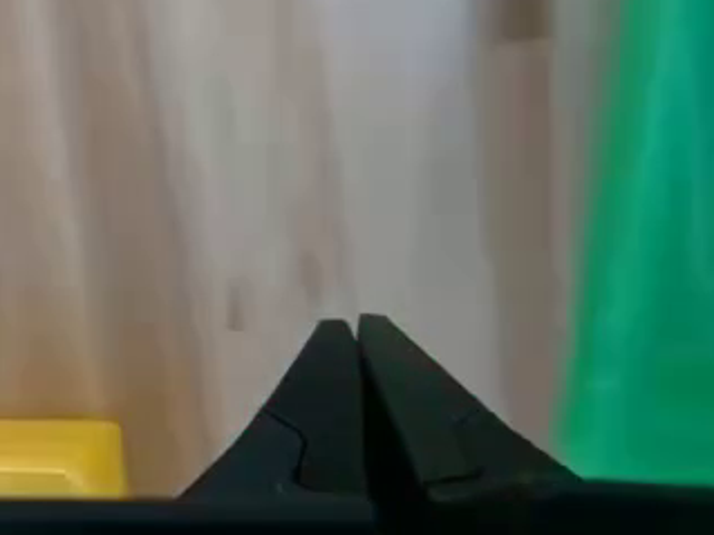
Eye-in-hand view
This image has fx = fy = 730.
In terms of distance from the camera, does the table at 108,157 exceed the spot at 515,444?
yes
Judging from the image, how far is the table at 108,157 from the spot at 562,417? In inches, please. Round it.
Approximately 6 in.
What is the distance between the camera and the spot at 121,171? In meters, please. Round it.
Estimated at 0.23 m.
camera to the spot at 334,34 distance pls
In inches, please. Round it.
About 8 in.
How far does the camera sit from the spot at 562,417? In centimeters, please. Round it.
Close to 23 cm.
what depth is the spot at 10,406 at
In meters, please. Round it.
About 0.24 m.
